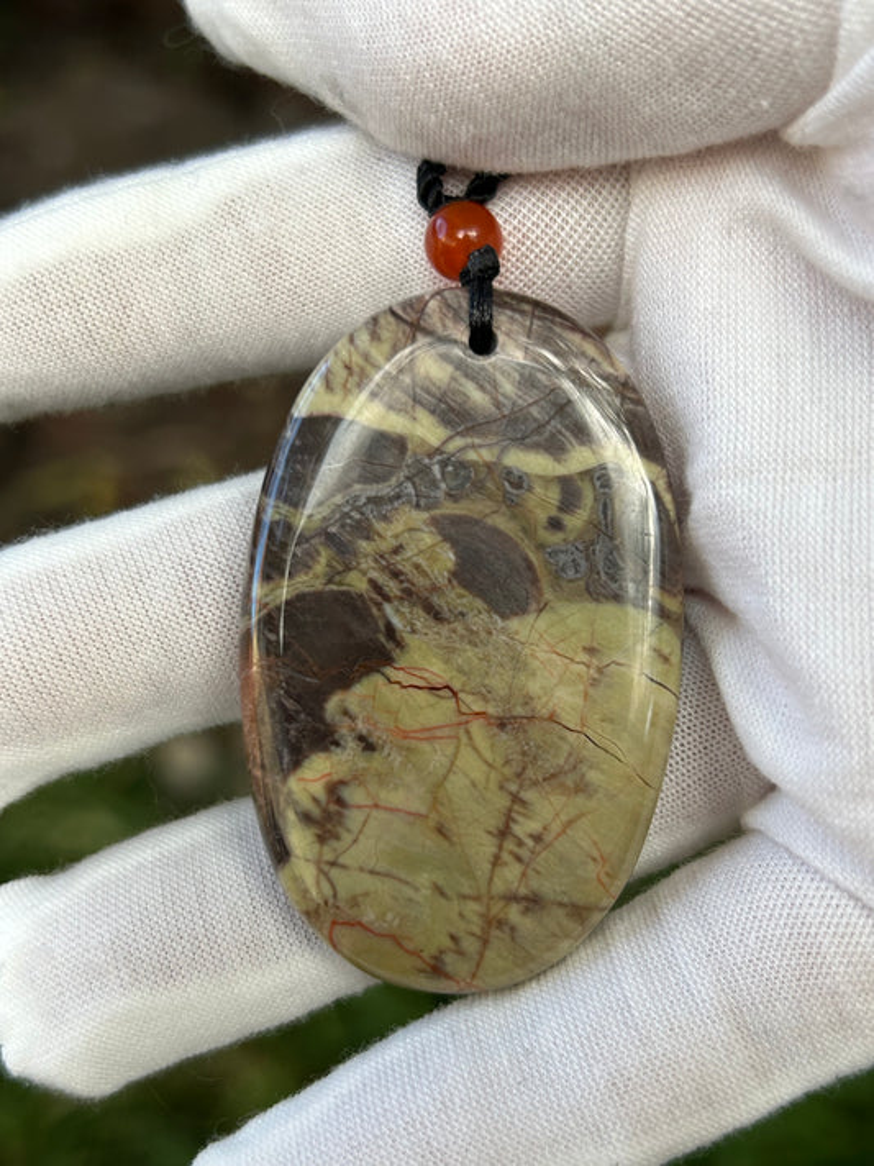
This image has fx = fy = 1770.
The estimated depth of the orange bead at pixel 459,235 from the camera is 6.3 inches.
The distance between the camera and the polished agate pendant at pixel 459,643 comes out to 6.3 inches.
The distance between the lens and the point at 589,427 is 6.3 inches.
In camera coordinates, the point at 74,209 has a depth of 6.6 inches.
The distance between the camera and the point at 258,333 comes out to 6.7 inches.
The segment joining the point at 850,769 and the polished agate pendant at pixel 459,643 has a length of 1.4 inches.
